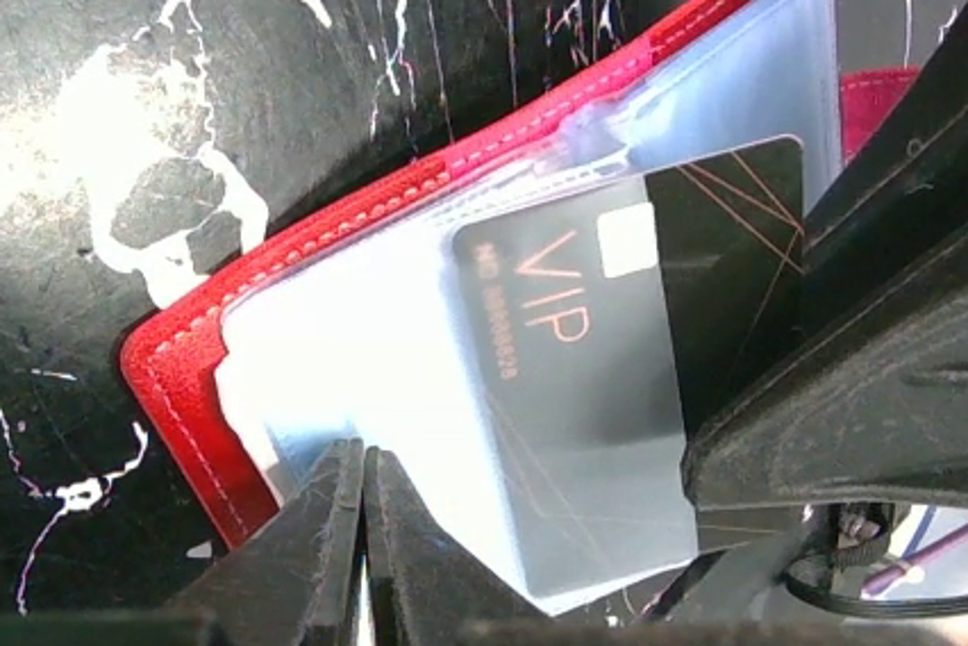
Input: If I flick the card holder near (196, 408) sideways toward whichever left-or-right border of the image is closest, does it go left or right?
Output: left
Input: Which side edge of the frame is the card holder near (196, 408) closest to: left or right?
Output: left
